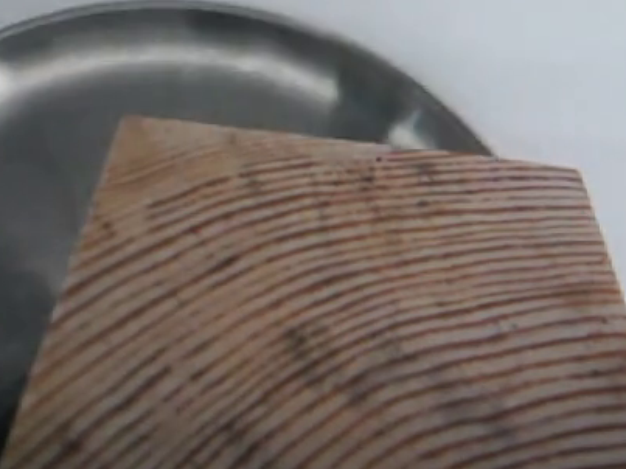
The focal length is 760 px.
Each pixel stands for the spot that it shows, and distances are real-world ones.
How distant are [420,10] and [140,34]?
3.85 inches

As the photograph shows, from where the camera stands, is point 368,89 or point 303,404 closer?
point 303,404

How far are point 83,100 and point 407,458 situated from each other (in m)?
0.226

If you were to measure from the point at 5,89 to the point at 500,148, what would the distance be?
6.68 inches

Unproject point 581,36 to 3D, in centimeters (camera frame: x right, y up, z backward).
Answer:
(9.1, 6.7, -26.2)

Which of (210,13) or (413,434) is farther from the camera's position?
(210,13)

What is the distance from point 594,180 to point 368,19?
0.096 meters

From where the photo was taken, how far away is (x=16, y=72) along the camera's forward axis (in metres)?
0.269

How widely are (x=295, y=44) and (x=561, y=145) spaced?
9.4 cm

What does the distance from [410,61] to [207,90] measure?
71 millimetres

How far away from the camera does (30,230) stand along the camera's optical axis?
10.13 inches

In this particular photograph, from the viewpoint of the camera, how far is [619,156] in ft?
0.809

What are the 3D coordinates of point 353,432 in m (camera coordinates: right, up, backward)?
(0.004, -0.019, -0.074)

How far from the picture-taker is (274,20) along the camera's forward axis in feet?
0.874

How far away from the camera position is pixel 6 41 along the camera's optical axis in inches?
10.59

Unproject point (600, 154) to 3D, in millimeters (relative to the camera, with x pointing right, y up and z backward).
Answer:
(93, 26, -248)

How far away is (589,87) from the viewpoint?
25.6 centimetres

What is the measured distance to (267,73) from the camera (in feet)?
0.866

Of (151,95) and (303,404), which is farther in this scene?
(151,95)

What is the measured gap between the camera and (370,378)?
7.9cm

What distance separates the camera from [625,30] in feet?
0.857
